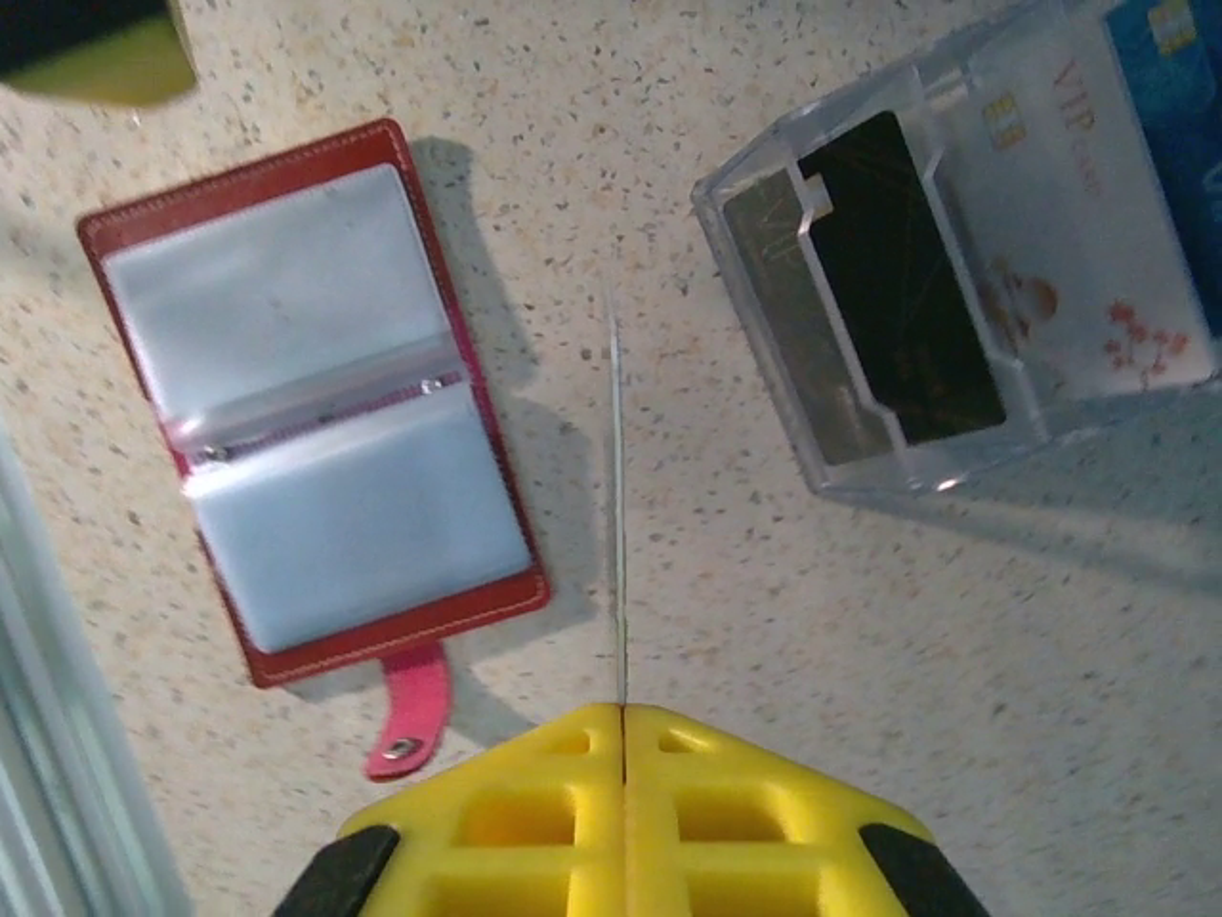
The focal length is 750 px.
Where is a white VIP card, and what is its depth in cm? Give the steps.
Pixel: (1083, 285)
Edge pixels: (1001, 38), (1119, 392)
Size in pixels = √((1119 - 1001)² + (392 - 38)²) = 373 px
Physical size ≈ 9.3 cm
Distance from the camera = focal length × physical size / size in pixels = 750 × 9.3 / 373 = 18.7 cm
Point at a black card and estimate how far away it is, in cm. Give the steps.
Pixel: (875, 237)
Edge pixels: (840, 138), (949, 436)
Size in pixels = √((949 - 840)² + (436 - 138)²) = 317 px
Physical size ≈ 8.4 cm
Distance from the camera = focal length × physical size / size in pixels = 750 × 8.4 / 317 = 19.9 cm
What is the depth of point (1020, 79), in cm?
18.0
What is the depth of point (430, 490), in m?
0.232
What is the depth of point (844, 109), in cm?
18.9
